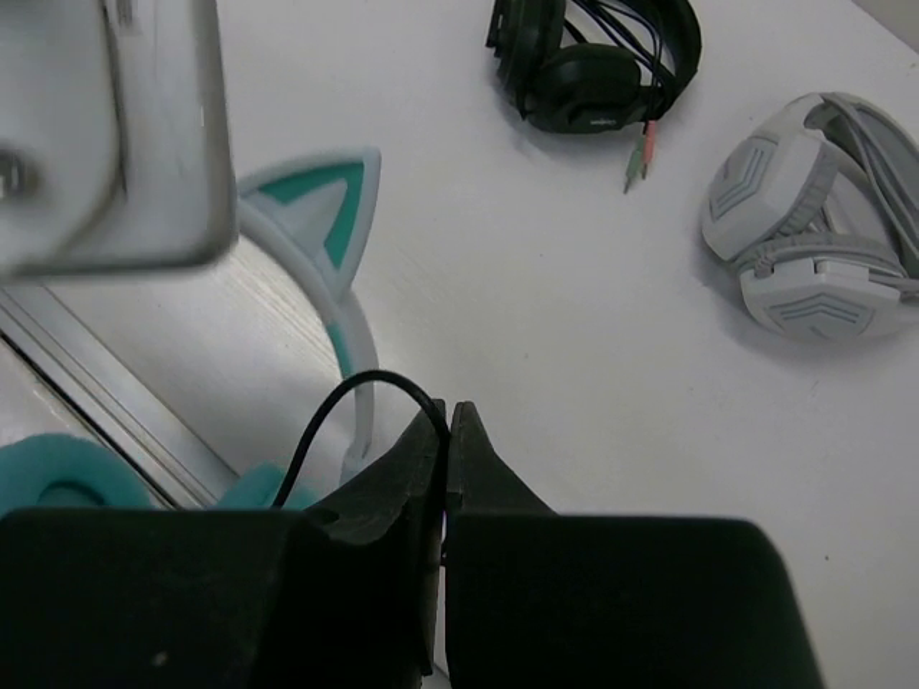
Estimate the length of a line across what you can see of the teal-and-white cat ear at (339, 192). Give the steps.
Physical span ≈ 4.1 cm
Edge pixels: (290, 239), (379, 157)
Span in the image = √((379 - 290)² + (239 - 157)²) = 121 px
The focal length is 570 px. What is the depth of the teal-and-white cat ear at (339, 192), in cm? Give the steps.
Depth = focal length × physical span / span in the image = 570 × 4.1 / 121 = 19.3 cm
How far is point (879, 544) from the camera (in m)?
0.417
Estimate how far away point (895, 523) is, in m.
0.423
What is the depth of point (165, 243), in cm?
6.4
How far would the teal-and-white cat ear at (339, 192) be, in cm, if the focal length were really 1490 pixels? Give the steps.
Depth = focal length × physical span / span in the image = 1490 × 4.1 / 121 = 50.5 cm
